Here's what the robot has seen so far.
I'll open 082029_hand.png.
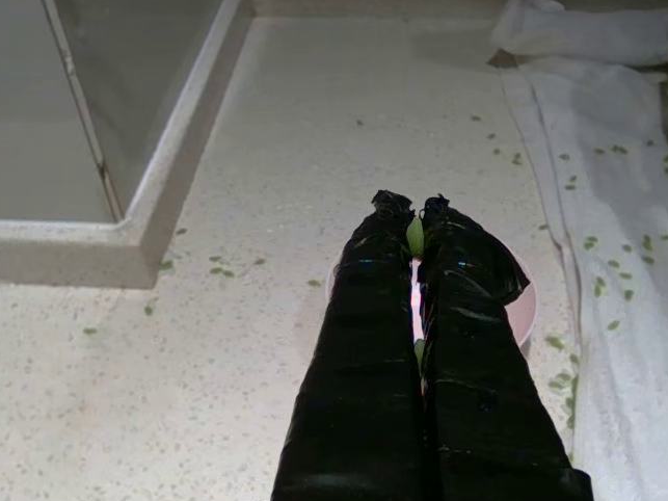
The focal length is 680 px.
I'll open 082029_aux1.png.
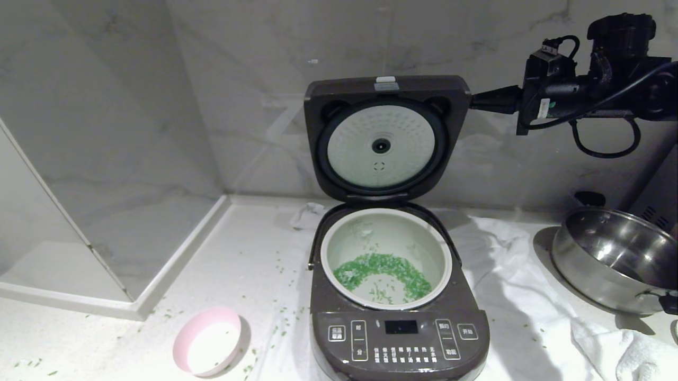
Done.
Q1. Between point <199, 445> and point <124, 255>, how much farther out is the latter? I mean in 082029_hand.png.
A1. About 0.067 metres.

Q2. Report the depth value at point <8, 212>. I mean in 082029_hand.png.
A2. Its depth is about 0.436 metres.

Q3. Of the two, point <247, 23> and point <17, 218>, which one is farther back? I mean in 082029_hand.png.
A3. That would be point <247, 23>.

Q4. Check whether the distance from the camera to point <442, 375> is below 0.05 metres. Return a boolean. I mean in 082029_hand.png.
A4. False

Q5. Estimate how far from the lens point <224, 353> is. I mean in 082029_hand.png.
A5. Somewhere near 0.414 metres.

